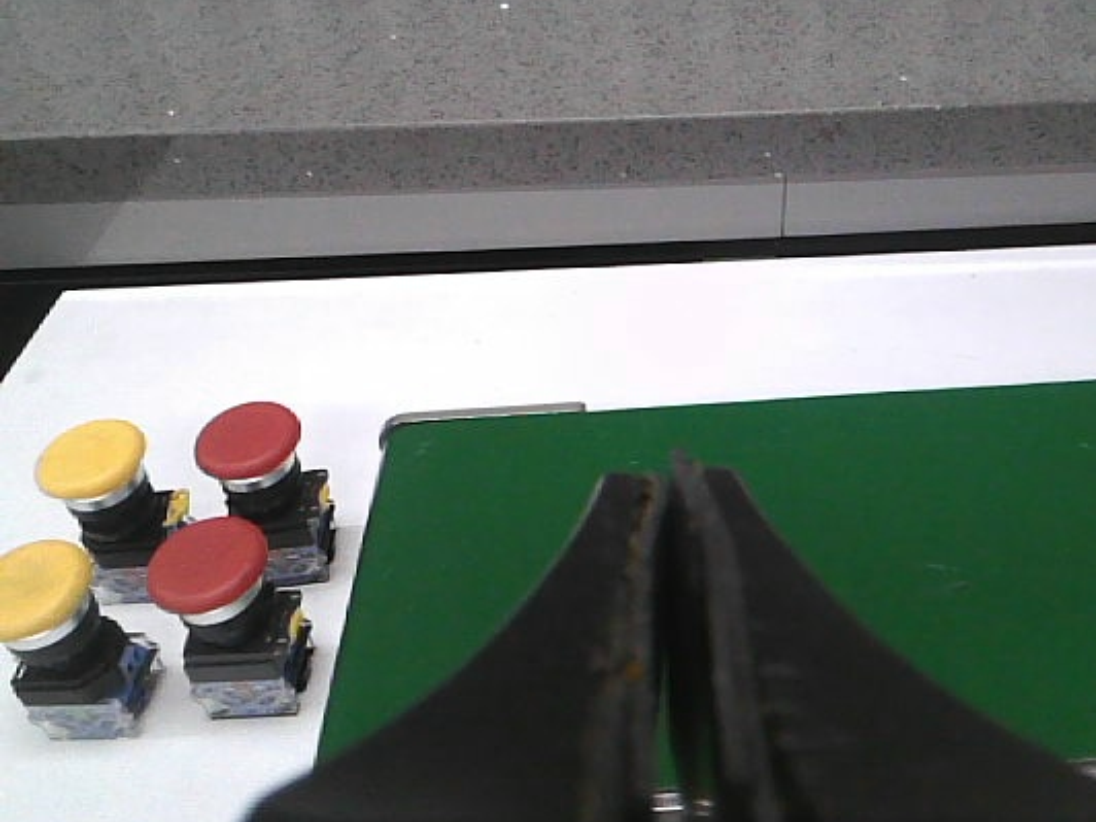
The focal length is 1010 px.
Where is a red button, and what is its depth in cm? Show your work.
Position in the image: (250, 437)
Edges: (196, 440), (297, 440)
Apparent span = 297 − 196 = 101 px
Actual span ≈ 3.7 cm
Depth = focal length × actual span ÷ apparent span = 1010 × 3.7 ÷ 101 = 37.0 cm
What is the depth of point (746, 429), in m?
0.386
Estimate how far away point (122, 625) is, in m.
0.404
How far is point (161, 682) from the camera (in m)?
0.384
